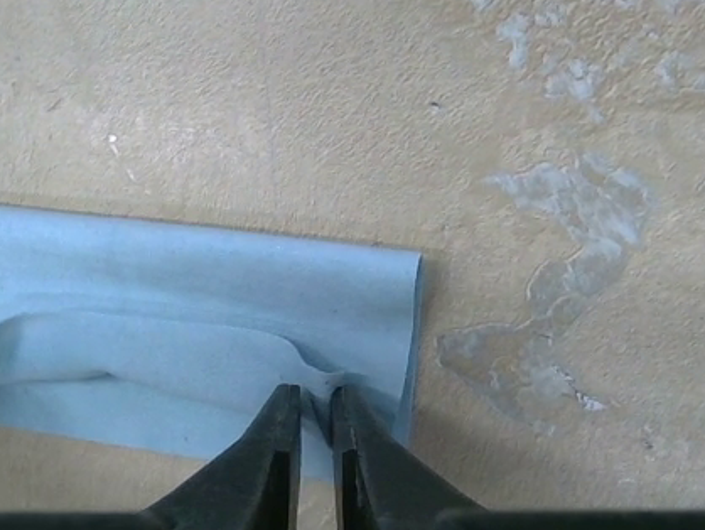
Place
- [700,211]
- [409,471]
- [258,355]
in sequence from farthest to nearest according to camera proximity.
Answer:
[258,355] > [700,211] > [409,471]

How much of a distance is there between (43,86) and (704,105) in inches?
5.63

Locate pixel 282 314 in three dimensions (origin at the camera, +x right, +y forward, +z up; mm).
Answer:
(-16, 154, -12)

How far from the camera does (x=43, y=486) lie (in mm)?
176

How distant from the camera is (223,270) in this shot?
0.15 m

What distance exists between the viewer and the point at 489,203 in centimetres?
14.1

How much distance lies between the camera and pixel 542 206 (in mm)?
139

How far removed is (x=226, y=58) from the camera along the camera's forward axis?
0.15 meters

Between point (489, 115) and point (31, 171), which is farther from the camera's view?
point (31, 171)

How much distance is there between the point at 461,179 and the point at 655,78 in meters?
0.04

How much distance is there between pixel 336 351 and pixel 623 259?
64mm

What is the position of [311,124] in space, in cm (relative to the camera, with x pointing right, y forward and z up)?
(-0.9, 14.6, 3.0)

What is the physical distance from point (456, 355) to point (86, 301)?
0.09 m

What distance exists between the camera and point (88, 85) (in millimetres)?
155

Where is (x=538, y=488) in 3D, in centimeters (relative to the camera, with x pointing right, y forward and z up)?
(4.2, 14.8, -5.1)

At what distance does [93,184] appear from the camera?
0.520 ft

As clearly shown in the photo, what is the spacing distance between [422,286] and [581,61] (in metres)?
0.05

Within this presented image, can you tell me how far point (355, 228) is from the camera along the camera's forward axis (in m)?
0.15

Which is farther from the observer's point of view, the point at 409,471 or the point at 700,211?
the point at 700,211

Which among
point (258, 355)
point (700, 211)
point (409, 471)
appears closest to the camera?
point (409, 471)

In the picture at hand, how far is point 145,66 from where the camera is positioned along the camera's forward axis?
15.2 centimetres

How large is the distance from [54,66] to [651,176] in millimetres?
134

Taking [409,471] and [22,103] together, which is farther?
[22,103]
